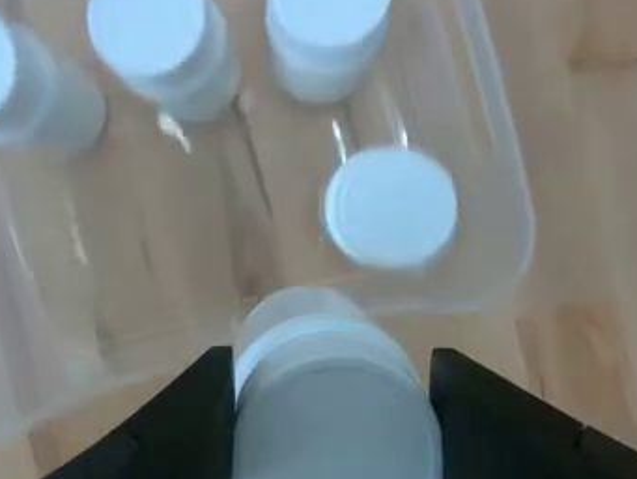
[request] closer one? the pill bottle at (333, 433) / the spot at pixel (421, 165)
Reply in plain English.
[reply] The closer one is the pill bottle at (333, 433).
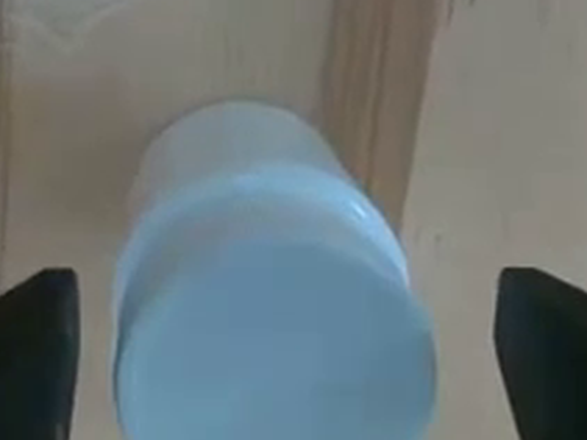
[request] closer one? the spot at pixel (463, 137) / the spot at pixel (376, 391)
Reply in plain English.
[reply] The closer one is the spot at pixel (376, 391).
